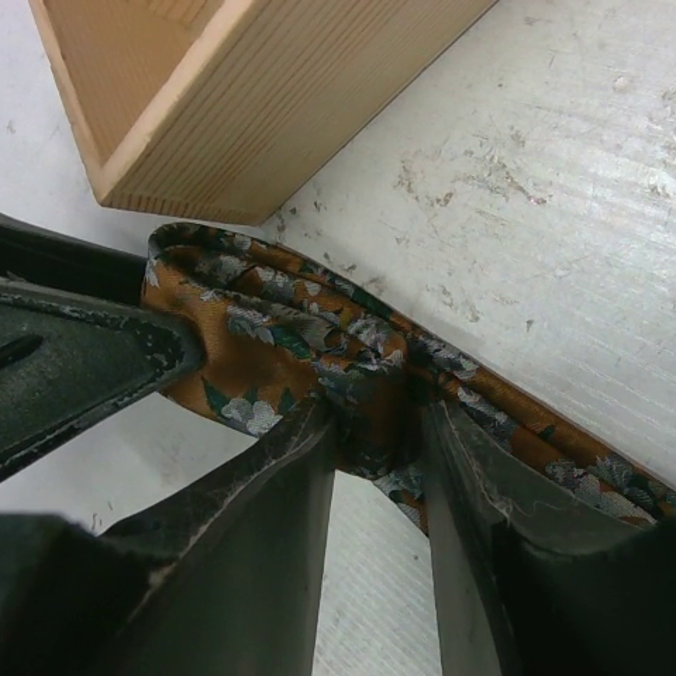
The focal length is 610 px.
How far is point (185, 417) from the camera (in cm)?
22.1
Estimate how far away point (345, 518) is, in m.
0.177
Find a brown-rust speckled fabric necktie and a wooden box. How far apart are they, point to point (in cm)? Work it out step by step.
Brown-rust speckled fabric necktie: at (302, 337), depth ≈ 14.3 cm
Wooden box: at (218, 90), depth ≈ 13.3 cm
Offset in the image plane ≈ 5.6 cm
Depth offset = 14.3 − 13.3 = 1.0 cm
Distance = √(offset in the image plane² + depth offset²) = √(5.6² + 1.0²) = 5.7 cm
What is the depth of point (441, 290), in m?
0.155
